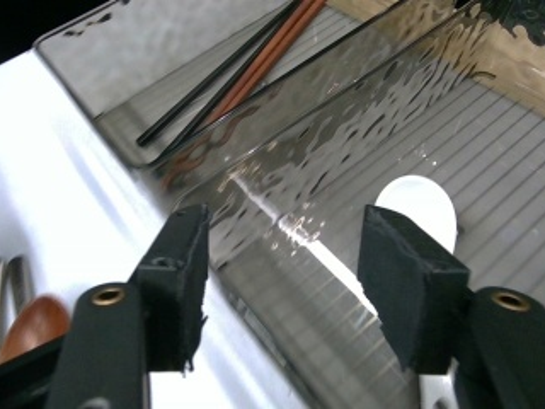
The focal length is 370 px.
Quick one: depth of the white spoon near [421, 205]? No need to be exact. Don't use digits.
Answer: Eight inches.
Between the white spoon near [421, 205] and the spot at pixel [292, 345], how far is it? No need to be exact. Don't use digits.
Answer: Four inches.
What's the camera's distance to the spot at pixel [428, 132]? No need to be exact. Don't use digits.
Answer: Ten inches.
